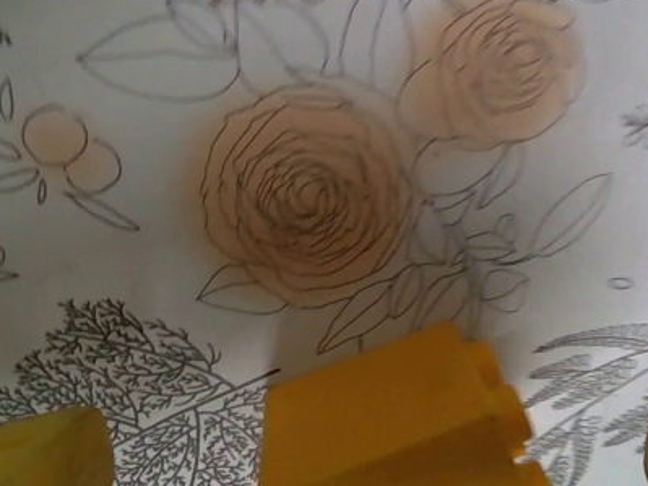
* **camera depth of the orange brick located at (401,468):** 10 cm
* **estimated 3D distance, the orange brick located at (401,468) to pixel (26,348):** 7 cm
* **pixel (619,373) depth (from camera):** 13 cm
